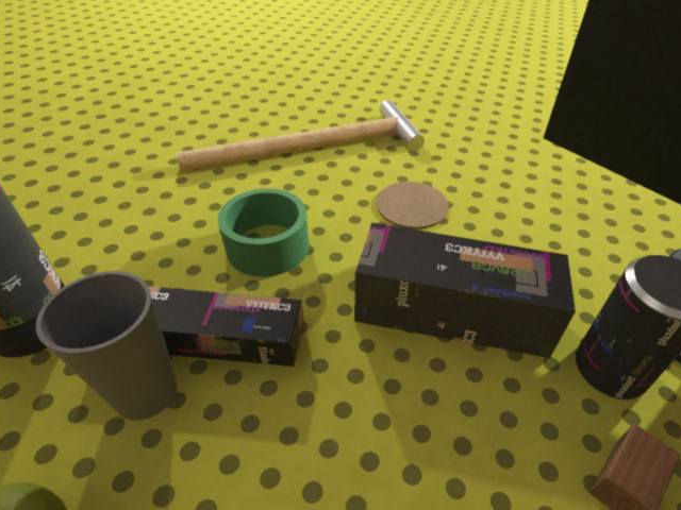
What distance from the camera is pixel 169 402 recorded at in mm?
403

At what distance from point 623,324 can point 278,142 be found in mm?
481

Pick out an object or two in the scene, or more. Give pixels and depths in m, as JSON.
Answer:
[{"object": "coaster", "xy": [412, 205], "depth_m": 0.583}, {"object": "box", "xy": [229, 325], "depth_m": 0.414}, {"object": "cup", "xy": [118, 361], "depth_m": 0.327}, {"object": "can", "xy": [645, 325], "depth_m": 0.329}]

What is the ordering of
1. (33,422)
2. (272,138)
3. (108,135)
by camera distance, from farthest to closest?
(108,135) → (272,138) → (33,422)

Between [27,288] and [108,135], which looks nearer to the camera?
[27,288]

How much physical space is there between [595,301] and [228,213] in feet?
1.32

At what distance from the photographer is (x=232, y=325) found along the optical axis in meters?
0.41

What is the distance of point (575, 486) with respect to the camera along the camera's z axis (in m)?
0.34

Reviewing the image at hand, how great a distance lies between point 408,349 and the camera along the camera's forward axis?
0.44 m

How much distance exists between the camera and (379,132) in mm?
690

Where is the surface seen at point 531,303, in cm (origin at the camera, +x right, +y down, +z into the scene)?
(16.1, 4.1, 38.2)

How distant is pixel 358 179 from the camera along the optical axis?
2.069 ft

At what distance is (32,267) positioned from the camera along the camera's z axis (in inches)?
16.02

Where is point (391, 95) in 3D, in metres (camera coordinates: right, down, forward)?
(0.089, -0.278, 0.807)

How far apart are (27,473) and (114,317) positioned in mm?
128

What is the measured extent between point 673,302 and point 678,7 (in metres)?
0.24

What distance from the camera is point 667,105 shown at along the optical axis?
0.40 metres

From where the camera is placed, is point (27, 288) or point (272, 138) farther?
point (272, 138)
